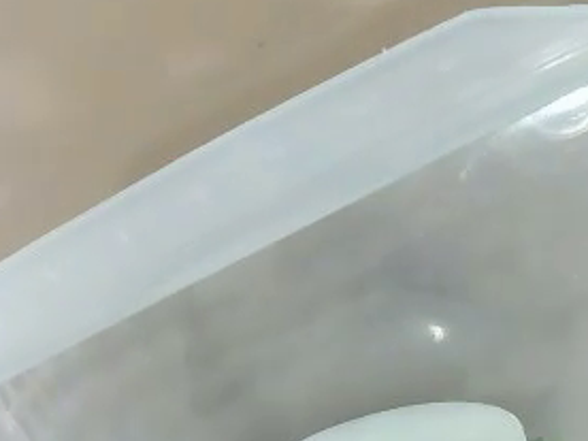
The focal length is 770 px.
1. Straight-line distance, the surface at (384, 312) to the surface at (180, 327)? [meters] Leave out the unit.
0.044
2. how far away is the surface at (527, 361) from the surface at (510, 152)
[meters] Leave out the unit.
0.047
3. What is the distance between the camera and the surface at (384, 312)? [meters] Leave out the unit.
0.162
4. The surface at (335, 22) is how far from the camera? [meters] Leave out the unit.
0.149
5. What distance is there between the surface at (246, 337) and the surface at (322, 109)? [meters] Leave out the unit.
0.094
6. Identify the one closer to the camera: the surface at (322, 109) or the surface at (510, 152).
surface at (322, 109)
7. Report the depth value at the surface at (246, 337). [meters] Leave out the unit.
0.165
